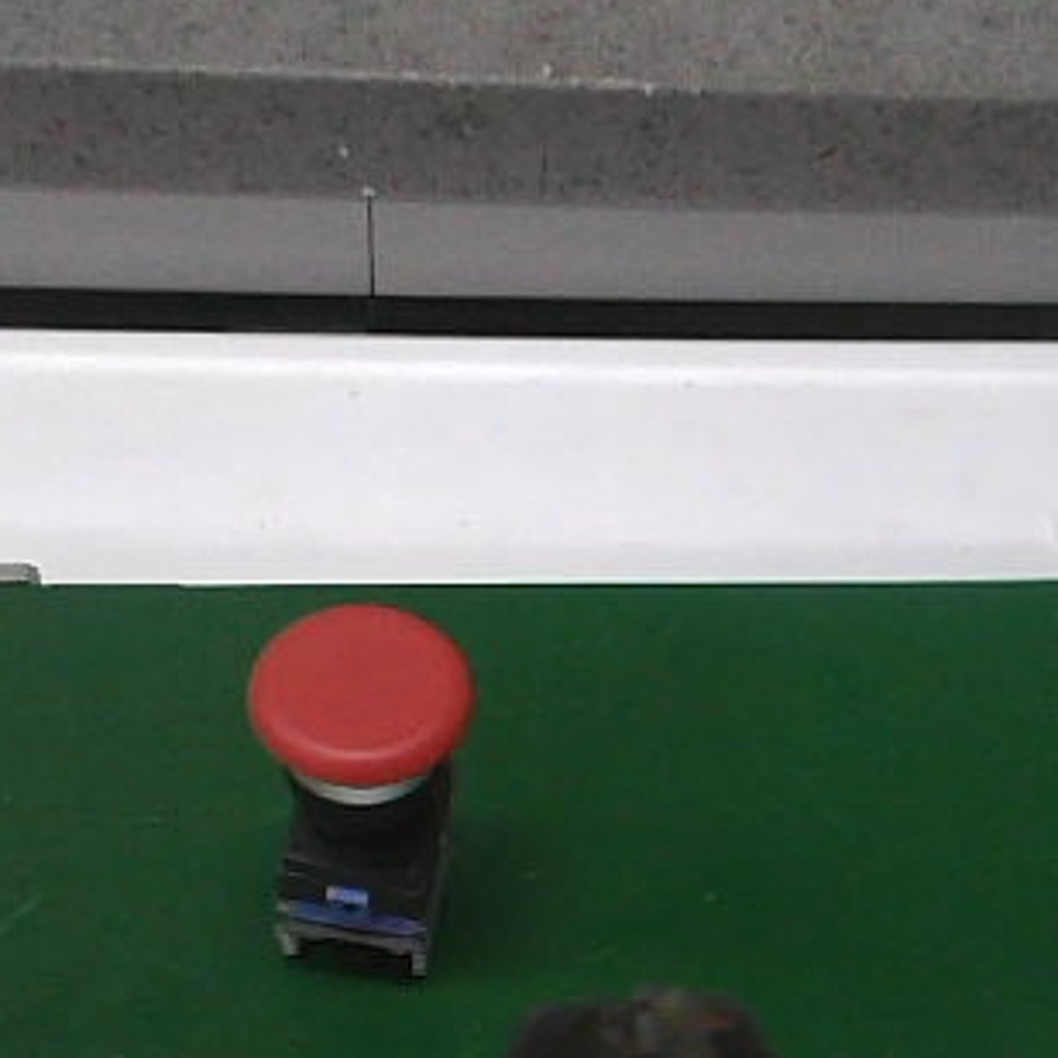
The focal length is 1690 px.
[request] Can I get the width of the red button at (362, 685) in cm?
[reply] 3.8 cm
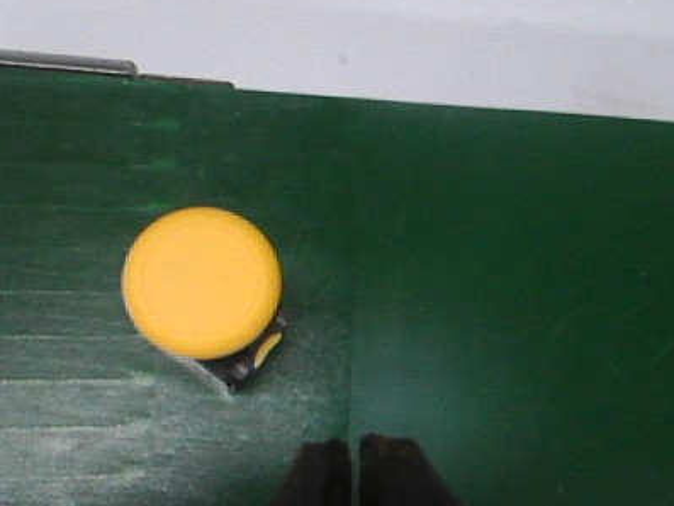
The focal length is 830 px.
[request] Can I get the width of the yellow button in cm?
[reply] 3.8 cm
